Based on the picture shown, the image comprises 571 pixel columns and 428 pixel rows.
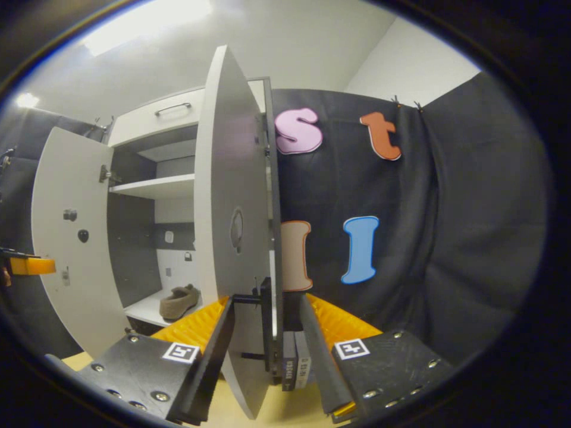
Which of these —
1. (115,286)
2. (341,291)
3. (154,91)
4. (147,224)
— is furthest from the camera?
(154,91)

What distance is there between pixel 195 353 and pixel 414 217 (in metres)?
0.851

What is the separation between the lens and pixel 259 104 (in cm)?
39.7

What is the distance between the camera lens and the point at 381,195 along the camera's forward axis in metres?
0.667

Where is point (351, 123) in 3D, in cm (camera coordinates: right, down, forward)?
(28.4, -42.1, 68.5)

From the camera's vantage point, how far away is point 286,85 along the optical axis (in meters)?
1.692

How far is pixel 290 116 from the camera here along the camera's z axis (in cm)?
68.9

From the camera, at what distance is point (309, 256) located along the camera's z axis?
0.676 meters

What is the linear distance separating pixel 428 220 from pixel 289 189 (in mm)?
649

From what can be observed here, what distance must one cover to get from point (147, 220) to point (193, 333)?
0.715 meters

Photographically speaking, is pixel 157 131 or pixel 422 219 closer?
pixel 157 131

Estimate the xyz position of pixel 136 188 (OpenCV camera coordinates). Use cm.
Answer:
(-41.4, -8.7, 41.6)

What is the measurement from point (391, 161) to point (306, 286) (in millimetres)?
661

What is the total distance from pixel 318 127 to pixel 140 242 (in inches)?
33.21

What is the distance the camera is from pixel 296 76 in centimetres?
155.1

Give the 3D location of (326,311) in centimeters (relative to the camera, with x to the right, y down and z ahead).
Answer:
(2.9, 7.3, 11.2)

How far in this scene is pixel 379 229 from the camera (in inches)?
26.28

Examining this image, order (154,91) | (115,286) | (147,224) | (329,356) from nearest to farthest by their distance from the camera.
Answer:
(329,356), (115,286), (147,224), (154,91)

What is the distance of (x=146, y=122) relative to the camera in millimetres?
389

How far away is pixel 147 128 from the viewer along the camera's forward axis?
1.270 feet

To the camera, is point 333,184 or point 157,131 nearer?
point 157,131

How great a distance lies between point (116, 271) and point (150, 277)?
199 millimetres

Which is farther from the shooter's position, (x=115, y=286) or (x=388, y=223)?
(x=388, y=223)
